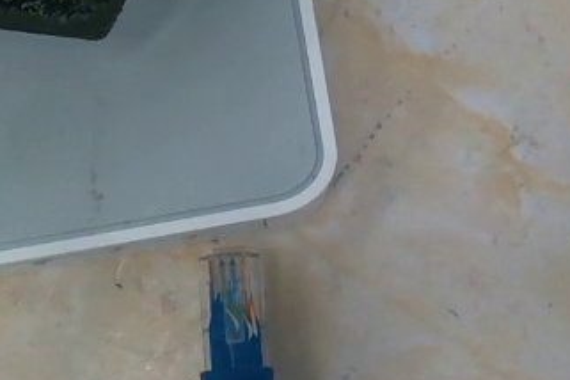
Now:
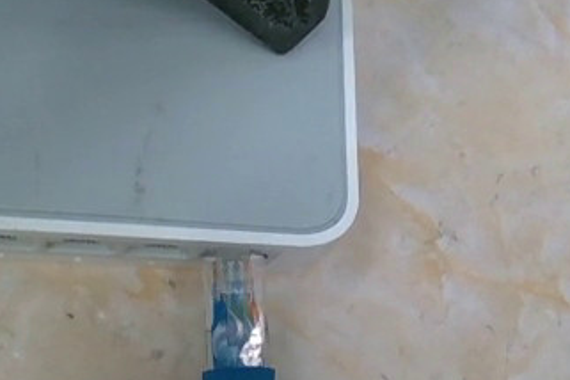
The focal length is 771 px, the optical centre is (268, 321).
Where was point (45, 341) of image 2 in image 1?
[98, 314]
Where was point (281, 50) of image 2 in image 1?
moved
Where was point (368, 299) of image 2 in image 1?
[430, 228]
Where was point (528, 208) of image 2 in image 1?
out of view
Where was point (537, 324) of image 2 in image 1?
out of view
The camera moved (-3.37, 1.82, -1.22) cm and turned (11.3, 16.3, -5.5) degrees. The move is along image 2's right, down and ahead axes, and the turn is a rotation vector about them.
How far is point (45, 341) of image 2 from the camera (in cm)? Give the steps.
Match in image 1: (98, 314)
Lens distortion: small
With the camera's turn undone = (98, 314) rotated by (-11.3, -16.3, 5.5) degrees = (-167, 447)
Shift in x = -167 - 45 = -212 px
Pixels from centre = -167 - 268 = -435 px
Depth = (focal length * move right - pixels from centre * move ahead) / shift = (771 * (-3.37) - (-435) * (-1.22)) / (-212) = (-2598.27 - 530.7) / (-212) = -3128.97 / (-212) = 14.8 cm
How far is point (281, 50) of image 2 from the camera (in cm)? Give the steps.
Match in image 1: it moved, so can't triangulate
Estimated depth ≈ 14.3 cm
